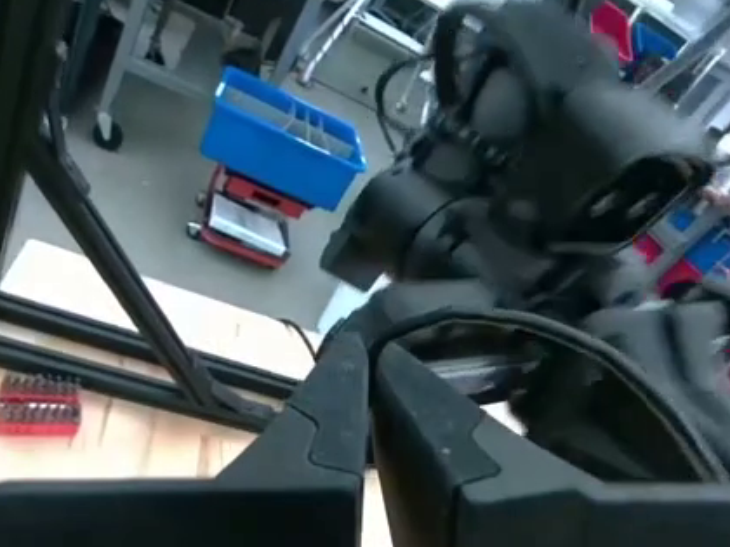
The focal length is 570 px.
What's the distance to the point at (21, 44) from the camera position? Roughly is fine. -> about 32 centimeters
What is the depth value of the point at (362, 39)? Roughly is fine. -> about 448 centimeters
What depth does the camera see the point at (723, 184) at? Roughly is fine. -> about 307 centimeters
How far back from the lens is the point at (341, 353)? Roughly is fine. -> about 10 centimeters
Depth-wise, which is further back, the point at (207, 320) or the point at (148, 516)? -> the point at (207, 320)
Where along the depth axis is the point at (129, 377), counting from the camera? Roughly is fine. -> about 52 centimeters
